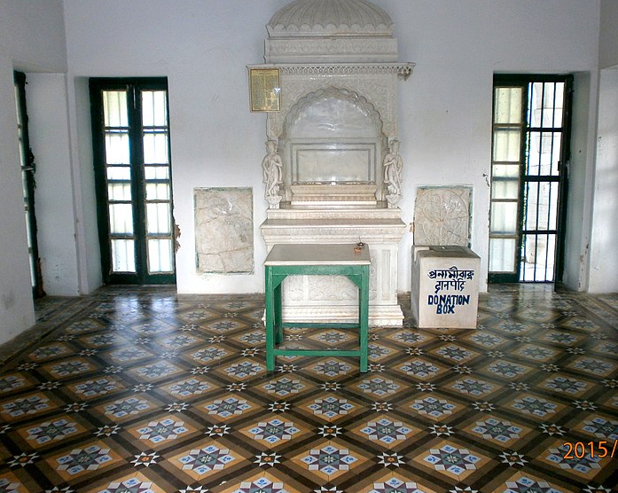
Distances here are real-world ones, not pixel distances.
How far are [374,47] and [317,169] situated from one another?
1.51 m

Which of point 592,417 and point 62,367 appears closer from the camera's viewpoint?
point 592,417

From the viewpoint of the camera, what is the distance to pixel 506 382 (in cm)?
461

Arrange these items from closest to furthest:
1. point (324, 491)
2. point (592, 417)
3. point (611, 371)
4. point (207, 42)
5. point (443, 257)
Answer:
point (324, 491), point (592, 417), point (611, 371), point (443, 257), point (207, 42)

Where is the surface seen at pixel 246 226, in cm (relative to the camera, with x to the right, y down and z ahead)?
(-77, -24, 719)

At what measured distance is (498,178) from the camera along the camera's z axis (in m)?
7.41

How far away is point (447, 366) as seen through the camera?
4925 millimetres

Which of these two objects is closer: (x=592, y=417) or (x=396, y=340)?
(x=592, y=417)

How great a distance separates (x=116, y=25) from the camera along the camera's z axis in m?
6.86

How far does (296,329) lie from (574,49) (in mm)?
4553

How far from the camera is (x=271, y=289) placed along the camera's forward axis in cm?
475

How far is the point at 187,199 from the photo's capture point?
7150 mm

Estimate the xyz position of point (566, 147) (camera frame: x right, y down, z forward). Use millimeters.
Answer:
(3197, -1229, 7263)

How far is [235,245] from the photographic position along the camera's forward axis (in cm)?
721

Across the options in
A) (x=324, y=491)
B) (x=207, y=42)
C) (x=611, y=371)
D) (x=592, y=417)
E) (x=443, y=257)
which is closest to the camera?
(x=324, y=491)

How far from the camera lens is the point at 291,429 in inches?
154

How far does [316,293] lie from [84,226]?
317cm

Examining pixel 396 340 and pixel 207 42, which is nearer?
pixel 396 340

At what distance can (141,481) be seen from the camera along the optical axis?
338cm

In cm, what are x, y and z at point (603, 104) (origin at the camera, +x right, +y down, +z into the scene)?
(340, -164, 673)

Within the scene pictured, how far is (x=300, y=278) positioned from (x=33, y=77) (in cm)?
396

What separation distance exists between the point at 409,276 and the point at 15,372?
4.32 metres

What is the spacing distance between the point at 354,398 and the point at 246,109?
390 cm
